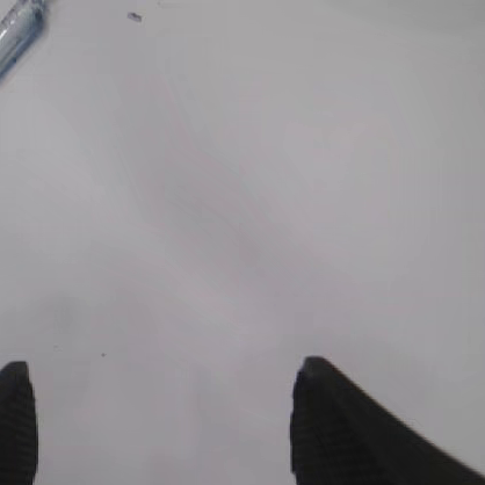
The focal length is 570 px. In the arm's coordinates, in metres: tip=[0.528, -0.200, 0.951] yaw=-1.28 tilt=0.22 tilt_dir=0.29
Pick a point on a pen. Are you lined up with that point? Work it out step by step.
Pen: at (21, 26)
Going straight down, the gripper lands at: (155, 242)
Gap right in the picture ≈ -0.060 m
Gap up in the picture ≈ 0.099 m
Picture right, in the arm's axes = (cos(yaw), sin(yaw)) = (cos(-1.28), sin(-1.28)) = (0.287, -0.958)
Picture up, in the arm's axes = (-sin(yaw), cos(yaw)) = (0.958, 0.287)
Move = gap right × picture right + gap up × picture up = -0.060 × (0.287, -0.958) + 0.099 × (0.958, 0.287) = (0.078, 0.086) m
Goal = tip + move = (0.528, -0.200) + (0.078, 0.086) = (0.606, -0.114) m
Length of the move = √(0.078² + 0.086²) = 0.116 m
Lined up (within 0.02 m)? 0.116 ≥ 0.02, so no
